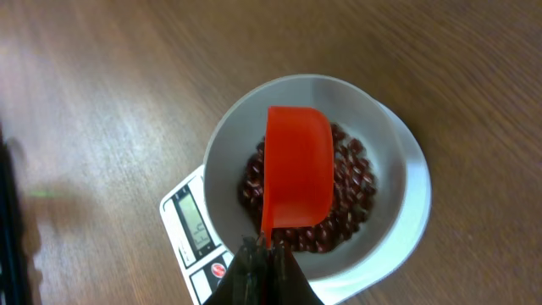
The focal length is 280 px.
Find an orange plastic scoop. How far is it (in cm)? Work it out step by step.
Location: (298, 178)
Edge pixels: (296, 226), (300, 108)
Size in the image = sqrt((300 - 296)^2 + (226 - 108)^2) = 118 px
Real size: about 5.3 cm
Distance from the camera = focal length * real size / size in the image = 280 * 5.3 / 118 = 12.6 cm
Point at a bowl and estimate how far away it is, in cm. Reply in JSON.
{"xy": [323, 92], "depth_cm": 17.6}
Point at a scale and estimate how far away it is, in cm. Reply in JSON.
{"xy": [204, 257], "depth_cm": 23.9}
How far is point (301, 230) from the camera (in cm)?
18.4
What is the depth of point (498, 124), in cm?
20.1
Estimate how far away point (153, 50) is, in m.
0.359
